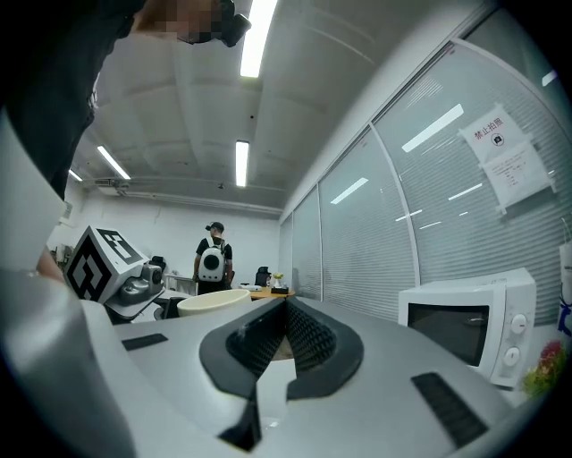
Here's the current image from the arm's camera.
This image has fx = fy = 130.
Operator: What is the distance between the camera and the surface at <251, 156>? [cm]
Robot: 283.4 cm
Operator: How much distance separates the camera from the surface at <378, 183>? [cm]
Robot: 90.4 cm
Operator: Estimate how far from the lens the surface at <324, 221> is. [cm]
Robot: 162.3 cm
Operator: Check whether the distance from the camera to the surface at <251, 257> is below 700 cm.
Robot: yep
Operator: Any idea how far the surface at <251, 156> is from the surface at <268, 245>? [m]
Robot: 2.275 m
